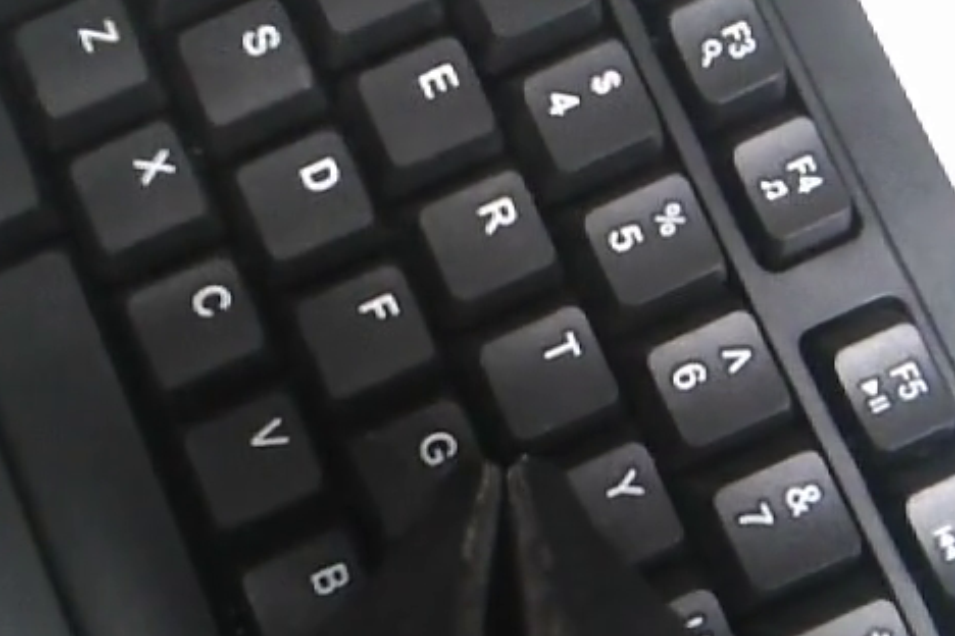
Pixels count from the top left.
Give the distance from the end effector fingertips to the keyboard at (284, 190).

It measures 5.7 cm.

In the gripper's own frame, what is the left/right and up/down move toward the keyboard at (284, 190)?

The gripper should go 2.8 cm left and 4.2 cm up.

